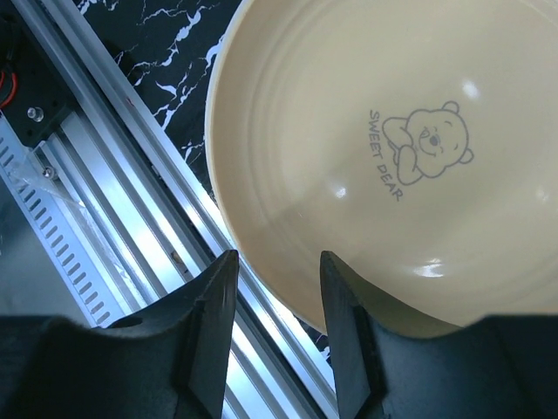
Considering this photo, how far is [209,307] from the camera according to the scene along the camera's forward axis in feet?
0.297

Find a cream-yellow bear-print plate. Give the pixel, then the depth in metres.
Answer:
(366, 78), 0.172 metres

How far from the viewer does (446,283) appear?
0.557 feet

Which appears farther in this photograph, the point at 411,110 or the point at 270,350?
the point at 270,350

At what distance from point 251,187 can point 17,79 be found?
0.976ft

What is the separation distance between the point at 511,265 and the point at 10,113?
16.60 inches

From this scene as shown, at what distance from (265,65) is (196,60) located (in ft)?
0.449

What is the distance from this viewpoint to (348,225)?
0.185 meters

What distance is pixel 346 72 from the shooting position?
0.172m

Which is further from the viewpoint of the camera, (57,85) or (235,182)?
(57,85)

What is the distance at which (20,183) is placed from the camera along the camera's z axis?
333 mm

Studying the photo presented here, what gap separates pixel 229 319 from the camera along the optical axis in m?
0.125

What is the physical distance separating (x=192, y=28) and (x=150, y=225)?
16.8 cm

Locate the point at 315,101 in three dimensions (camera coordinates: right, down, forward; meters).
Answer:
(0.017, -0.058, 0.178)

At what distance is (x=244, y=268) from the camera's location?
273 mm

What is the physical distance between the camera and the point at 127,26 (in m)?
0.295

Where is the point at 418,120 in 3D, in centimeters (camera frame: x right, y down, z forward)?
(6.8, -4.6, 17.1)

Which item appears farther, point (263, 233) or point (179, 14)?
point (179, 14)
